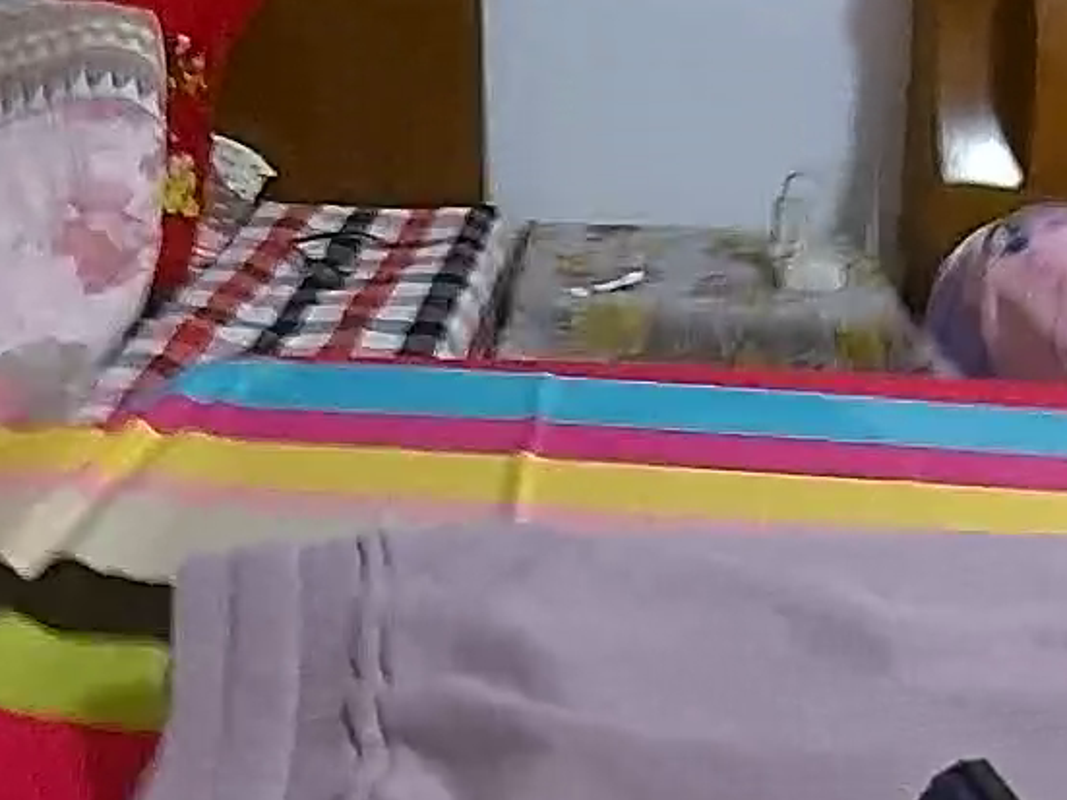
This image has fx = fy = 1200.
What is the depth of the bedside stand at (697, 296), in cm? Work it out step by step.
Actual size ≈ 46.1 cm
Endpoints: (512, 288), (901, 305)
Size in pixels = √((901 − 512)² + (305 − 288)²) = 389 px
Depth = focal length × actual size ÷ size in pixels = 1200 × 46.1 ÷ 389 = 142.2 cm
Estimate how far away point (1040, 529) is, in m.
0.44
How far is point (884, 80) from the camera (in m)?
1.53
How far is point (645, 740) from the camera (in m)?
0.24
